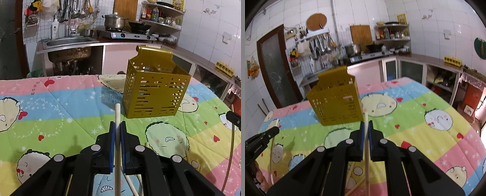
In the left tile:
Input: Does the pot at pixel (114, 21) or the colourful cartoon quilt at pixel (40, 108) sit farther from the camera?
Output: The pot.
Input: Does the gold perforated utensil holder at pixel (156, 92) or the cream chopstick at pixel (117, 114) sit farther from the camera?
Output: The gold perforated utensil holder.
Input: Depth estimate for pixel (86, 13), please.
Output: 113.5 cm.
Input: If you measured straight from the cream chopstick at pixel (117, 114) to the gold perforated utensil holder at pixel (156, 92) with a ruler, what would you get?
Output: 16.3 cm.
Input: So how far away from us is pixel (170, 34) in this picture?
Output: 176.2 cm.
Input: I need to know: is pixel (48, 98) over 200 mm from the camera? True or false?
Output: True.
